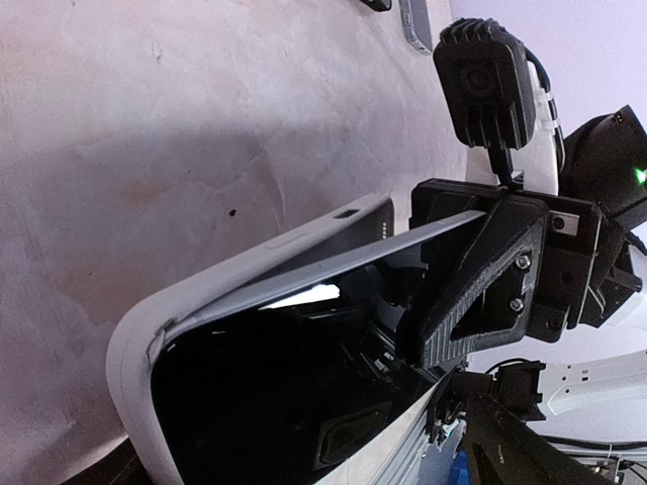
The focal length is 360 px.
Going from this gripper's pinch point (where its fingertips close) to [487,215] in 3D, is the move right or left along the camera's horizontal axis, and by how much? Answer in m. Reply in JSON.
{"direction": "right", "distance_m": 0.067}

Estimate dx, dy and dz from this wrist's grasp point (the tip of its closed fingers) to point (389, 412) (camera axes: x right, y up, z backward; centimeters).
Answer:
(2.1, -0.7, -1.7)

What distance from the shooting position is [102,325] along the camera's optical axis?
0.09m

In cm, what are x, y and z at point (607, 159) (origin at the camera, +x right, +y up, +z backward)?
(16.6, 4.9, -16.0)

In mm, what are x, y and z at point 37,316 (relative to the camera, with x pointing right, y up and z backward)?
(-78, -20, -74)

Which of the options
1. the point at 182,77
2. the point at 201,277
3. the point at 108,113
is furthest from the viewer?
the point at 182,77

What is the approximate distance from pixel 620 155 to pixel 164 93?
0.23 metres

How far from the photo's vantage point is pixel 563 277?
140mm

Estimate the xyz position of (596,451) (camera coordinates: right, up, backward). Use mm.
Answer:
(574, -438, -506)

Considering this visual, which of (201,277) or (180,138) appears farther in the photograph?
(180,138)

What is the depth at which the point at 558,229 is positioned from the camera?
0.14 meters

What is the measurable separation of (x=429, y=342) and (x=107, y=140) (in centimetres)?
11.8

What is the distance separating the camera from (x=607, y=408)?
1.669ft

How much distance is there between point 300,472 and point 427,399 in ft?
1.22

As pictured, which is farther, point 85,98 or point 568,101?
point 568,101

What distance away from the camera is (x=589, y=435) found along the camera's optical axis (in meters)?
0.53

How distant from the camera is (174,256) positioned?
0.376ft

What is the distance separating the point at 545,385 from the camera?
40.2cm

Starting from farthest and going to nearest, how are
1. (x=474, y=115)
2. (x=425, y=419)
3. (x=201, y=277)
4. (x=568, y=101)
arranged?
1. (x=568, y=101)
2. (x=425, y=419)
3. (x=474, y=115)
4. (x=201, y=277)

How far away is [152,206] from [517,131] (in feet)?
0.45

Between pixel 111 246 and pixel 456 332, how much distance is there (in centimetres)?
12.0

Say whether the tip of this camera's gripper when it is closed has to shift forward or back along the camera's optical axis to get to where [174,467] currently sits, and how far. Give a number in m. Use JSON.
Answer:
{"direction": "back", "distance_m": 0.038}

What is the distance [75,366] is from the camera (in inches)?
3.25

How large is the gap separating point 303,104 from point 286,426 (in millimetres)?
149

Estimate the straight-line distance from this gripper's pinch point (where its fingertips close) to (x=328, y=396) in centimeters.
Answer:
1.4

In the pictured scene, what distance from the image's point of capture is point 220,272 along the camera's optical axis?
72mm
